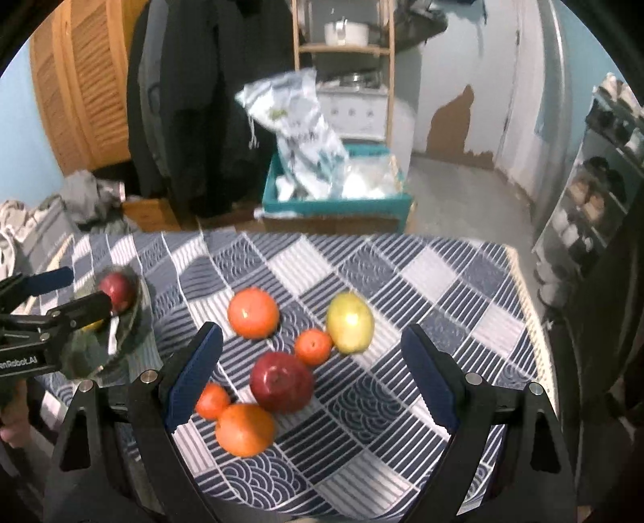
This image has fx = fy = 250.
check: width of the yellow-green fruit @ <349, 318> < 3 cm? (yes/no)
no
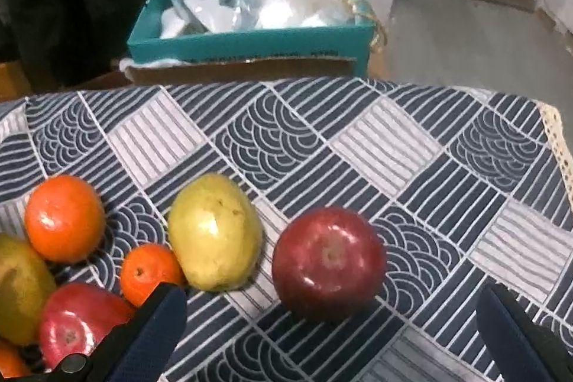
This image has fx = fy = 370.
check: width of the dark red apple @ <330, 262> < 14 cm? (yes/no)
yes
